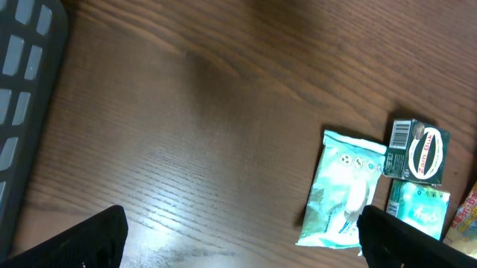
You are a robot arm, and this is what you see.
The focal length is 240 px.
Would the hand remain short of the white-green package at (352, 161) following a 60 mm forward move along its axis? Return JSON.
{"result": true}
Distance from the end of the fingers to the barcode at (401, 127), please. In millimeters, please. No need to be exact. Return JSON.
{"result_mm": 242}
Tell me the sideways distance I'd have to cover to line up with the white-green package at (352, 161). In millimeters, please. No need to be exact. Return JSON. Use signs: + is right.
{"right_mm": 114}
